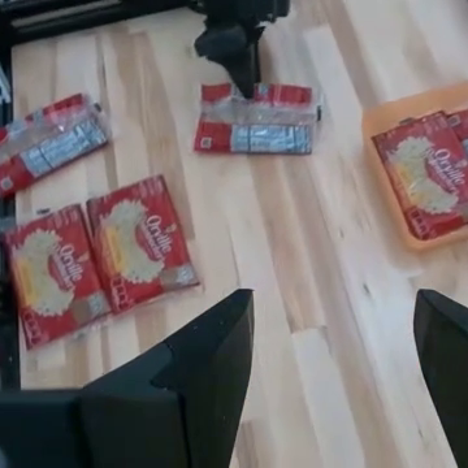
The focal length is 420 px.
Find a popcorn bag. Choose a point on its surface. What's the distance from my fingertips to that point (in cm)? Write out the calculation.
Where the fingertips would meet: pixel (334, 307), depth ≈ 10.9 cm
Popcorn bag: pixel (61, 297), depth ≈ 49.7 cm
Ahead = object depth − fingertip depth = 49.7 − 10.9 = 38.8 cm
Right of the fingertips ≈ -28.7 cm
Down from the fingertips ≈ 5.5 cm
Total distance = √(ahead² + right² + down²) = √(38.8² + (-28.7)² + 5.5²) = 48.6 cm
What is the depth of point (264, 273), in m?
0.498
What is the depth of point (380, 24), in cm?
65.3
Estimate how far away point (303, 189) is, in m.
0.545
